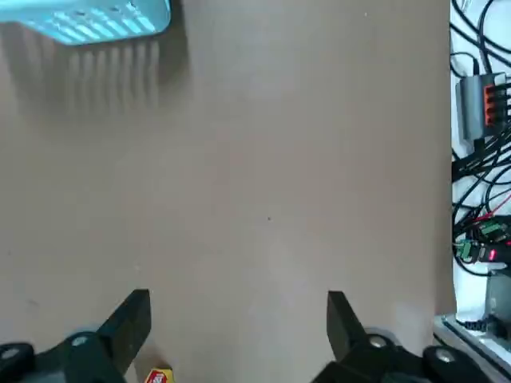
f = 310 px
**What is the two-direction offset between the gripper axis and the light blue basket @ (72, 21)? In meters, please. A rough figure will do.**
left 0.20 meters, up 0.22 meters

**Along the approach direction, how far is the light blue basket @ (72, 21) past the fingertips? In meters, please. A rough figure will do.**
around 0.20 meters

